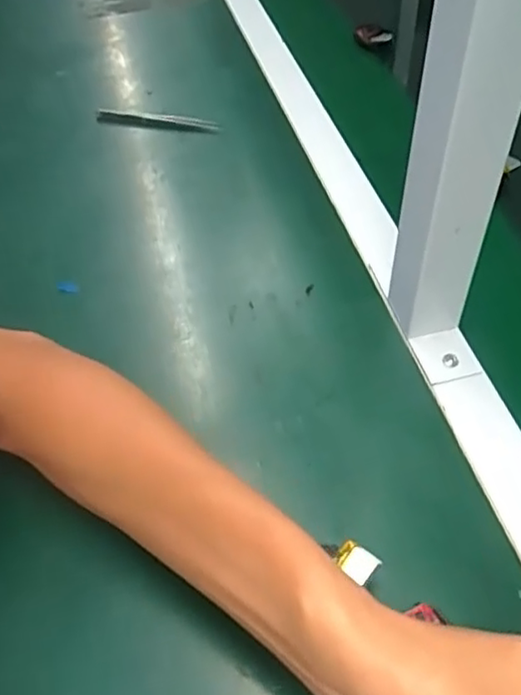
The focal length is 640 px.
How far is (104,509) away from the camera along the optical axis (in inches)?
13.42

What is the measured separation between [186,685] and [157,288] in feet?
0.87

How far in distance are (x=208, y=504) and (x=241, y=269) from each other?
24.7cm

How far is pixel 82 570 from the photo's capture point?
1.149ft

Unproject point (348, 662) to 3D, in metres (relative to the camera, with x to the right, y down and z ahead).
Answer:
(0.033, 0.114, 0.244)

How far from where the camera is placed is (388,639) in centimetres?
24.5

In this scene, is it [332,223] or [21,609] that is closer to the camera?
[21,609]

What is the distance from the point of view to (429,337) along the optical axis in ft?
1.45

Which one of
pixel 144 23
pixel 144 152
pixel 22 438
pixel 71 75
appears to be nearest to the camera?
pixel 22 438

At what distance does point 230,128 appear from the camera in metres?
0.62

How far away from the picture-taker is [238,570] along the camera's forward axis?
276 mm

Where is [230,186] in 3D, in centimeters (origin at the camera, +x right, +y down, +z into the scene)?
(-2.7, -14.7, 57.4)

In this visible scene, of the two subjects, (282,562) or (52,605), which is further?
(52,605)

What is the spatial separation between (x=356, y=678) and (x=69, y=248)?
388 millimetres

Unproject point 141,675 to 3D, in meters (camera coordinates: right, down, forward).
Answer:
(-0.056, 0.156, 0.326)

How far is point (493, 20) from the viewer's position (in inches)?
10.60

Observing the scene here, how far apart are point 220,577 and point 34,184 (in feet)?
1.37

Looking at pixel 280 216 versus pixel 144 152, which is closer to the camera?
pixel 280 216

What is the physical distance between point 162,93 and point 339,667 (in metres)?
0.59

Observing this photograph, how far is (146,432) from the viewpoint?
0.32 metres

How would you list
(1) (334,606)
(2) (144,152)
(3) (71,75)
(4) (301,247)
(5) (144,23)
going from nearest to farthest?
(1) (334,606), (4) (301,247), (2) (144,152), (3) (71,75), (5) (144,23)

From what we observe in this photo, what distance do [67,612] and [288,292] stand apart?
254 millimetres

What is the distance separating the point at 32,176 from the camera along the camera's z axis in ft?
1.90
